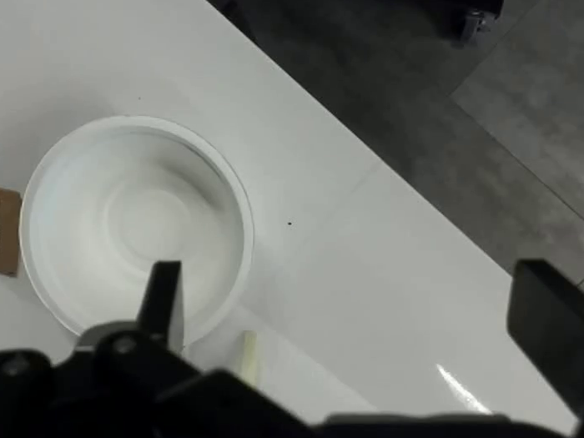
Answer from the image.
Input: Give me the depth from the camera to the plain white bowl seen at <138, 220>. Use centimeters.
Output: 44.0
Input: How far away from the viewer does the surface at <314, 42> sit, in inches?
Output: 49.9
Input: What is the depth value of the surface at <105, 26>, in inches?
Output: 16.8
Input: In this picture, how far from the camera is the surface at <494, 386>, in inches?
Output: 17.6
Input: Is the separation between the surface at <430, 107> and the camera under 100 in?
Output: Yes
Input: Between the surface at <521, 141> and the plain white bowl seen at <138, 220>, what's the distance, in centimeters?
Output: 102.8
